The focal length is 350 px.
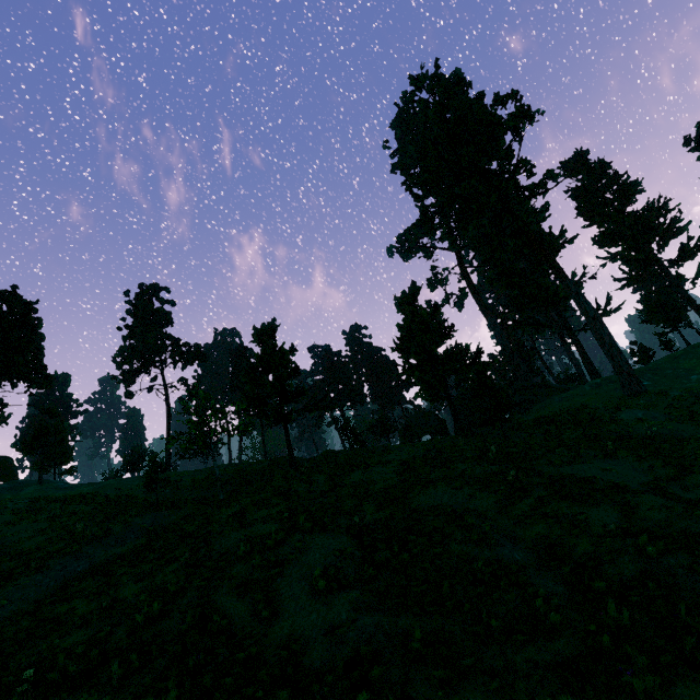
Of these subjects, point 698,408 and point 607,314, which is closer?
point 698,408

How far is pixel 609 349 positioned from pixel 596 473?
21.6 m

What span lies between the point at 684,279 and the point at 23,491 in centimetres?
9088

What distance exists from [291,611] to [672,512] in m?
12.0

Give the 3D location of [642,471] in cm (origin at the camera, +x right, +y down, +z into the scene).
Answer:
(1398, 583, 1672)

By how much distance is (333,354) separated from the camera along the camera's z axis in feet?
222

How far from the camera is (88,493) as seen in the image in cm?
3009

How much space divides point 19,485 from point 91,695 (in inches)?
2060

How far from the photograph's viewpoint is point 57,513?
24.5 metres

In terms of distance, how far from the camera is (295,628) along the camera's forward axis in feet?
28.8

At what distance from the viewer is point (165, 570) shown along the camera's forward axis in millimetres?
12500

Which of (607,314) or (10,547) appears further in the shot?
(607,314)

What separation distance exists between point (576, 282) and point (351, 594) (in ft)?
212

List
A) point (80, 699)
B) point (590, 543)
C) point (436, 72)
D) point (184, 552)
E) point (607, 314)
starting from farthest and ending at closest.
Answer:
point (607, 314) → point (436, 72) → point (184, 552) → point (590, 543) → point (80, 699)

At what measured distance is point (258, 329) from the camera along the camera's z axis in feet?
105

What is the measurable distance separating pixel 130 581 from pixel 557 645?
13403mm

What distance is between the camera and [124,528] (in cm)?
1800

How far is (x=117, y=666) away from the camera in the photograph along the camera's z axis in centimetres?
808

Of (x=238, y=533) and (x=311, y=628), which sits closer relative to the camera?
(x=311, y=628)

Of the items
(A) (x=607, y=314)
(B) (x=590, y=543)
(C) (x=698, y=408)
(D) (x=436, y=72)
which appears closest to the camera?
(B) (x=590, y=543)

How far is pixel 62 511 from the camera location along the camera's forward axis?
82.0 feet

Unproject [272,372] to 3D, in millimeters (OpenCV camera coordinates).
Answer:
(-6644, 1932, 30156)

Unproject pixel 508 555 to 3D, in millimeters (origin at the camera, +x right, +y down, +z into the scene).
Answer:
(4484, 5818, 9930)
